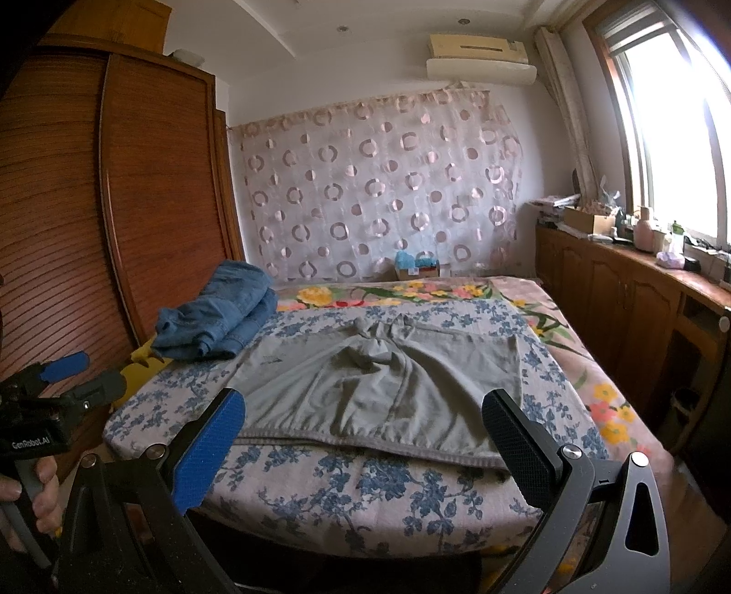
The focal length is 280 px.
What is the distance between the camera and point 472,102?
1658mm

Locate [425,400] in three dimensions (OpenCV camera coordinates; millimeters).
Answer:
(47, 80, 211)

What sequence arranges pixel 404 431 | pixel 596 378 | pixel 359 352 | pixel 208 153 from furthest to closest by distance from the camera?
pixel 208 153
pixel 596 378
pixel 359 352
pixel 404 431

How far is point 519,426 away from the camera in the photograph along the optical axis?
0.248 ft

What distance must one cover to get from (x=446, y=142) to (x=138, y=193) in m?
1.881

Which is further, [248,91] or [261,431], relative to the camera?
[248,91]

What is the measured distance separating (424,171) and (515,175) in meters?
0.683

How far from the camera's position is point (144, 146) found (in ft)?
2.466

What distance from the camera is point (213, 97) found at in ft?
3.566

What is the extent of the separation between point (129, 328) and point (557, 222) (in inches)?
93.84

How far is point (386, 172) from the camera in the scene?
1940 millimetres

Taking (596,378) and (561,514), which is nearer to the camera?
(561,514)

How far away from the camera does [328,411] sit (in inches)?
8.43

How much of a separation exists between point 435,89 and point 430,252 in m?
1.276

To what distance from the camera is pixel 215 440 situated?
0.077m

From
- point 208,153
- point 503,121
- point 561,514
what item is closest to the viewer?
point 561,514

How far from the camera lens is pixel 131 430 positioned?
0.614 ft

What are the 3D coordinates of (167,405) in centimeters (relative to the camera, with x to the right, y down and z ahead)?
(-20.2, 10.7, 22.7)

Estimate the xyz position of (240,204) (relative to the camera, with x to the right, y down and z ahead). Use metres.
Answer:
(-1.041, -0.790, 2.185)

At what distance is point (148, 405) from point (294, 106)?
2.374 metres

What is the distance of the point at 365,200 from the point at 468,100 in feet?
3.685

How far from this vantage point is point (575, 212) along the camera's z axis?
1.375 m
